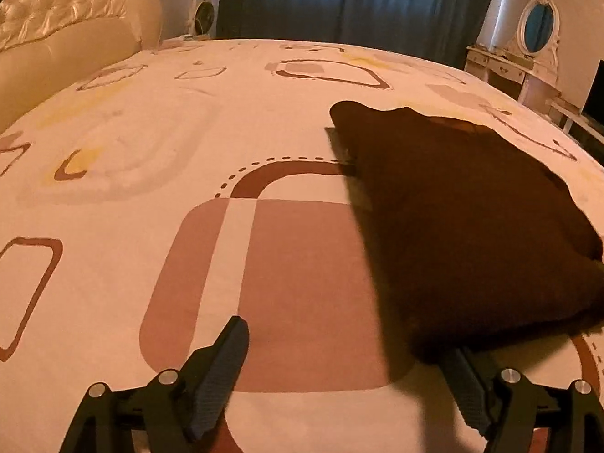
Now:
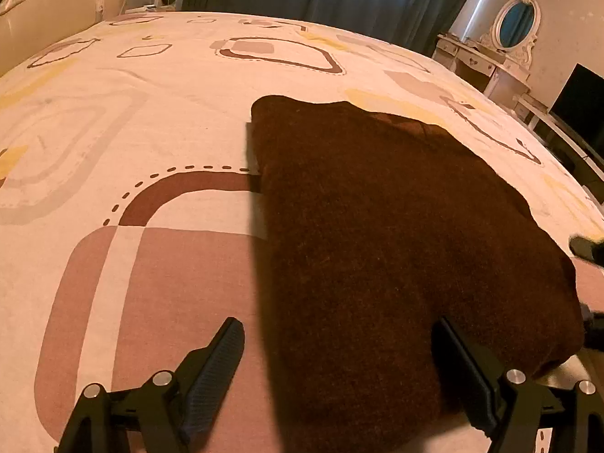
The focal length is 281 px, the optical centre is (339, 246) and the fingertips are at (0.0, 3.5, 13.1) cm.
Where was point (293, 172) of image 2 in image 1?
[381, 157]
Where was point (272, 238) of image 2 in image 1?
[372, 205]
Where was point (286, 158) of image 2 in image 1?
[373, 148]
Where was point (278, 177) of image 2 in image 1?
[369, 161]
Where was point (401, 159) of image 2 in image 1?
[461, 152]
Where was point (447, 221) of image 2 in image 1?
[503, 199]
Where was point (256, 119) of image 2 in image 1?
[338, 119]
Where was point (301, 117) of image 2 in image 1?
[375, 118]
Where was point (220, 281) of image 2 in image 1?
[334, 234]
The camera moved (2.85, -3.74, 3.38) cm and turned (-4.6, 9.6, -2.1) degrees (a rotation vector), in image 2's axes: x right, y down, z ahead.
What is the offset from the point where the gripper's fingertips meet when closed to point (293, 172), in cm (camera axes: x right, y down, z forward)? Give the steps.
In image 1: (381, 157)
Lens distortion: too large to triangulate
Depth by eye ≈ 14.5 cm
Right of the camera ≈ -2.5 cm
Down from the camera ≈ -4.0 cm
From the fingertips = (right, down, depth) − fingertips = (-2.5, -4.0, 14.5) − (0.0, 3.5, 13.1) = (-2.5, -7.5, 1.4) cm
Would the fingertips close on that exact spot? no
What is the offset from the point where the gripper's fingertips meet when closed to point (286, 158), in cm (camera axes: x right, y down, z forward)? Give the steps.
In image 1: (373, 148)
Lens distortion: too large to triangulate
Depth by eye ≈ 15.5 cm
Right of the camera ≈ -3.1 cm
Down from the camera ≈ -5.1 cm
From the fingertips = (right, down, depth) − fingertips = (-3.1, -5.1, 15.5) − (0.0, 3.5, 13.1) = (-3.1, -8.6, 2.4) cm
Would the fingertips close on that exact spot? no
